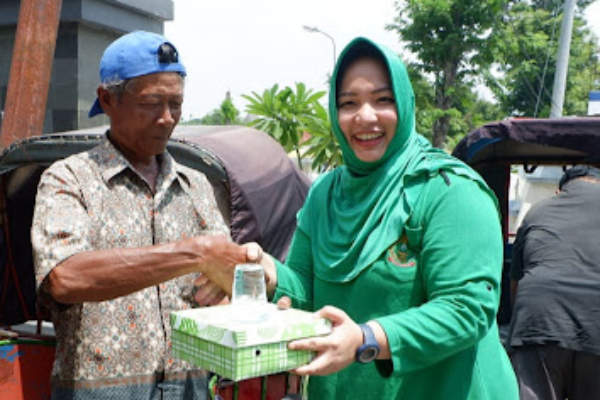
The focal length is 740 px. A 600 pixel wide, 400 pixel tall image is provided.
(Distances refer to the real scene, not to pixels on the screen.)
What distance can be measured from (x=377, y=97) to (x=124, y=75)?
74cm

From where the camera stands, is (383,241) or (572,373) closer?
(383,241)

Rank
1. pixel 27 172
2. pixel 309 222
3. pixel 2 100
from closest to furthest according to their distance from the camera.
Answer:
pixel 309 222, pixel 27 172, pixel 2 100

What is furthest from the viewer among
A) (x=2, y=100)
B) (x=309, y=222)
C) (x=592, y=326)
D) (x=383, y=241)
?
(x=2, y=100)

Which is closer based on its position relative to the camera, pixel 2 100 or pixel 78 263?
pixel 78 263

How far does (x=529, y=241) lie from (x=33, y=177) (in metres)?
2.65

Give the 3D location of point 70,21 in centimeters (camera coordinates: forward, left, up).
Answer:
(590, 186, 145)

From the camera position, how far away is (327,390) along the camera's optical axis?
2.04 meters

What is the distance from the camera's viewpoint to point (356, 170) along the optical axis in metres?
2.06

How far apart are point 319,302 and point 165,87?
0.78m

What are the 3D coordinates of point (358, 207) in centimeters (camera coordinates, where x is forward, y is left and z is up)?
(200, -15, -2)

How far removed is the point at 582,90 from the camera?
113 feet

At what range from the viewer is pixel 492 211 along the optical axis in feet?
6.33

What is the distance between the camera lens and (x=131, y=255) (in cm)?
192

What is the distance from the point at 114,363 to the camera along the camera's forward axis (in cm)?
209

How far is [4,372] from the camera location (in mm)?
3110

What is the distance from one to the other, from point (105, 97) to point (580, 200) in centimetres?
278

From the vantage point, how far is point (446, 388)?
1910 mm

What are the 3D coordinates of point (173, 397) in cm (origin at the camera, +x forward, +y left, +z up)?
(220, 39, -61)

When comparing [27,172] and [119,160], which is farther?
[27,172]

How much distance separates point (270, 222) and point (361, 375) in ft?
4.45

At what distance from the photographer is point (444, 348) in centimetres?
174

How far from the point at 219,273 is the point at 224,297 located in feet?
0.73
